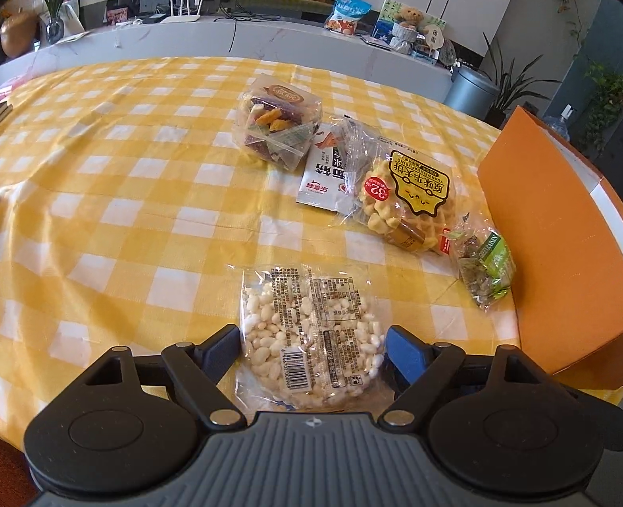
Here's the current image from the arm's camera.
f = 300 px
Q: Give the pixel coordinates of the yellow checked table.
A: x=113, y=217
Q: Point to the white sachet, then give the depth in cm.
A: x=323, y=177, 23.9 cm
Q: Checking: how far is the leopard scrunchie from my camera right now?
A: I don't see any leopard scrunchie in this image.
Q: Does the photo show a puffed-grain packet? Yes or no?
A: Yes.
